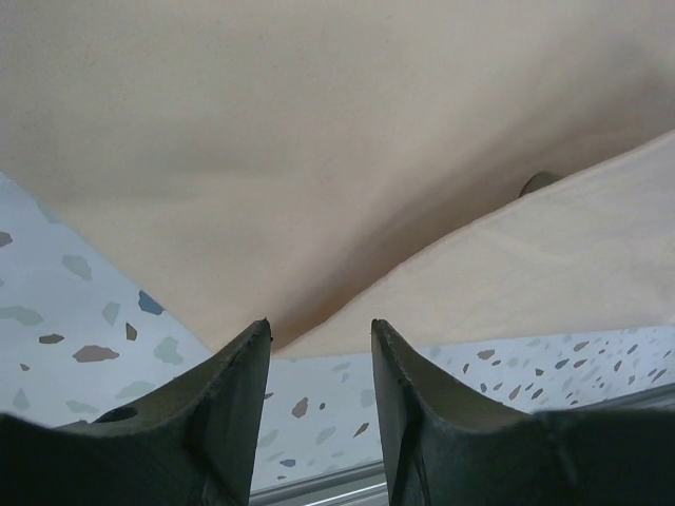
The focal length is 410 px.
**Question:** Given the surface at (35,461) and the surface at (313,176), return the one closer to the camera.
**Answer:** The nearer one is the surface at (35,461).

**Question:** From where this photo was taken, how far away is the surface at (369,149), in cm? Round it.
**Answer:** Approximately 22 centimetres.

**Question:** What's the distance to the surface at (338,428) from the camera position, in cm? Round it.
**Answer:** 33 centimetres from the camera.

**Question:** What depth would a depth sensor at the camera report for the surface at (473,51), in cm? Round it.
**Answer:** Looks like 22 centimetres.

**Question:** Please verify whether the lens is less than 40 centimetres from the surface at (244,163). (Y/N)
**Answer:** Y

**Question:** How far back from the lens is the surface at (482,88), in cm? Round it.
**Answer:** Roughly 23 centimetres from the viewpoint.

